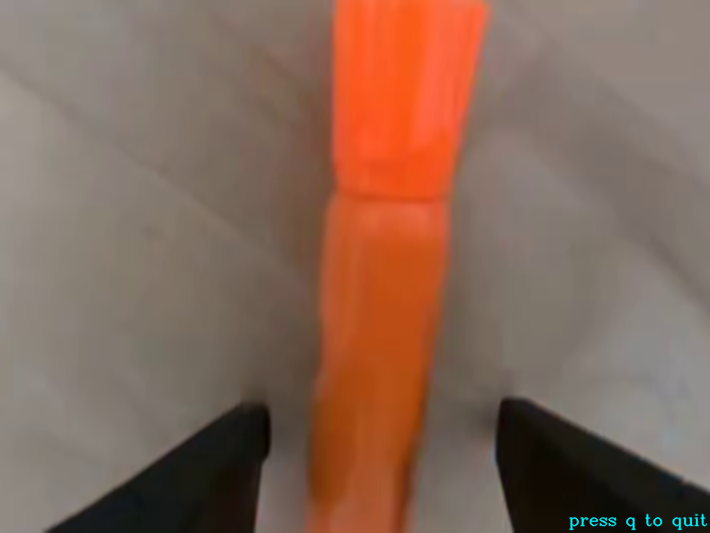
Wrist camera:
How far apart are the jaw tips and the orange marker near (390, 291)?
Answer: I estimate 3.5 cm.
